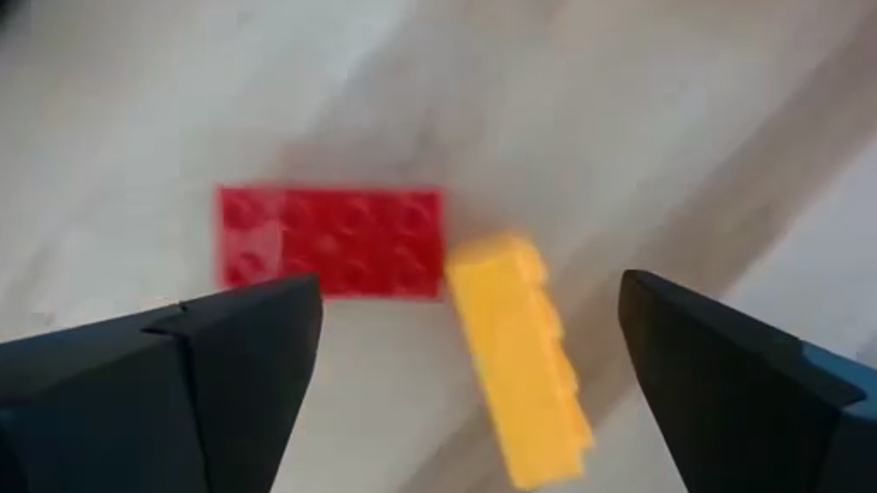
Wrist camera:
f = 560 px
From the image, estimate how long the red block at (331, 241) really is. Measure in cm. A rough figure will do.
Somewhere around 6 cm.
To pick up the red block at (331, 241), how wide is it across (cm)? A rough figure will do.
3 cm or so.
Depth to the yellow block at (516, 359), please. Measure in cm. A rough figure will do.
About 14 cm from the camera.
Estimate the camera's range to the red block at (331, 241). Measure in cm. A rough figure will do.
That's 15 cm.
